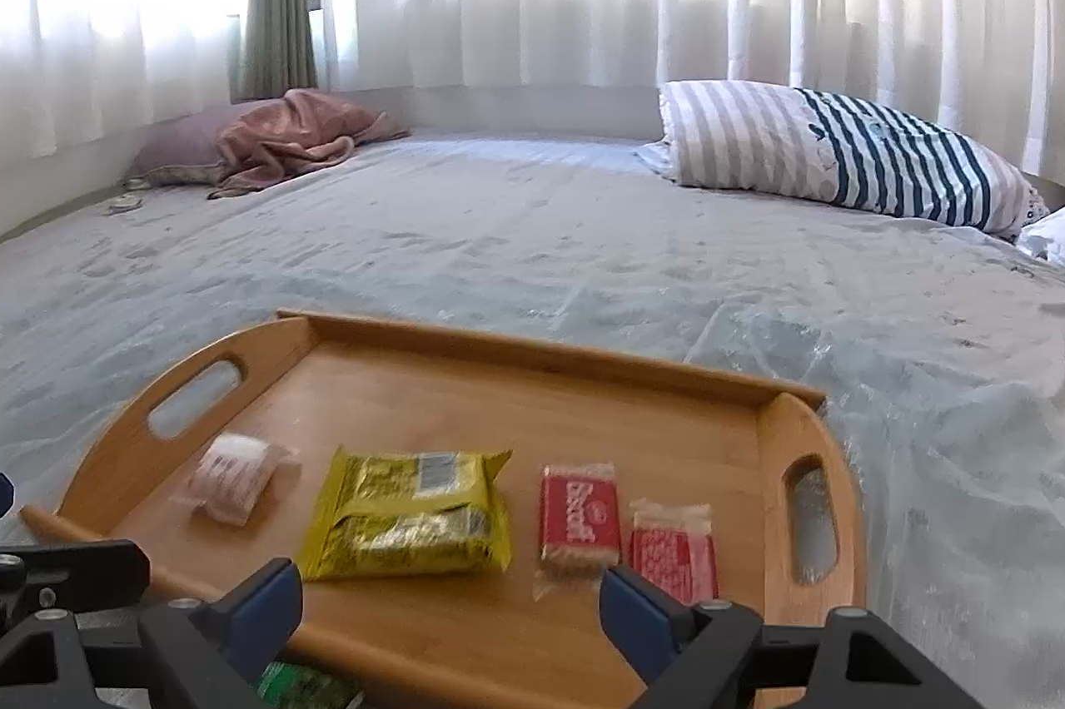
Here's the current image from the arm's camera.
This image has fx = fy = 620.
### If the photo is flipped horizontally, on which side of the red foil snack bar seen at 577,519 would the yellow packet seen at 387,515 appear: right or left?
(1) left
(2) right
(2) right

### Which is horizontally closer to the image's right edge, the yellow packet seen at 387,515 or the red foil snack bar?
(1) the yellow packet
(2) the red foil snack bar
(2) the red foil snack bar

